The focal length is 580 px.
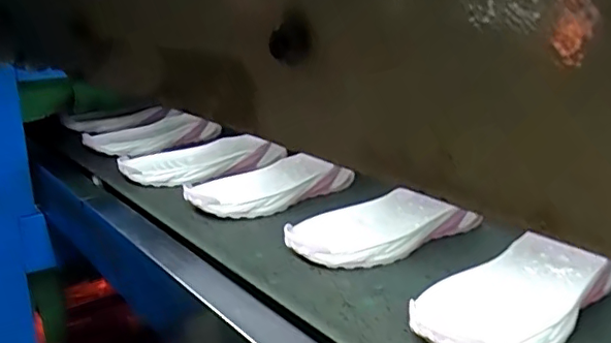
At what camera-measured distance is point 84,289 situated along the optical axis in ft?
3.35

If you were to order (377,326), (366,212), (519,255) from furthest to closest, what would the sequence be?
(366,212)
(519,255)
(377,326)

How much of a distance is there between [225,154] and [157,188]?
92 millimetres

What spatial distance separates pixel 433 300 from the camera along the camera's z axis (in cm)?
46.2

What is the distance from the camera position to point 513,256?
50.9 cm

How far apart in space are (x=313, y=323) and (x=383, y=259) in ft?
0.40

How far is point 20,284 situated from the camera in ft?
2.55

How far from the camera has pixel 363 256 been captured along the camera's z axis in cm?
53.8

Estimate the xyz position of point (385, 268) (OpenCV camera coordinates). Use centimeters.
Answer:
(7.6, 9.2, 54.6)

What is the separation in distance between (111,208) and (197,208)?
0.349 ft

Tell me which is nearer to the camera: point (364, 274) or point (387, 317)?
point (387, 317)

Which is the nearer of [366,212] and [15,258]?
[366,212]

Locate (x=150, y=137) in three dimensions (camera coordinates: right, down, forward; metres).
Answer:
(-0.200, -0.043, 0.742)

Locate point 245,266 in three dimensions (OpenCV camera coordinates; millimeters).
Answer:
(-56, 88, 535)

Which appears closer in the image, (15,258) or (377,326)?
(377,326)

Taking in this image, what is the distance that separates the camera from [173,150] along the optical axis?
0.70 m

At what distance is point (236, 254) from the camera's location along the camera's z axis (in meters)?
0.55

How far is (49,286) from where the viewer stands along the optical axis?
0.98 meters

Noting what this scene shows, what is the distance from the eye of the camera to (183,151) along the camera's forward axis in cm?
70.3

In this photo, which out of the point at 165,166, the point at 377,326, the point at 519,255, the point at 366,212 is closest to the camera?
the point at 377,326

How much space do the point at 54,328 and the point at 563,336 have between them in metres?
0.91

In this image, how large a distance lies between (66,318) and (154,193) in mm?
531

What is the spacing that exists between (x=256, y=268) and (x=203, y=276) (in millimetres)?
51
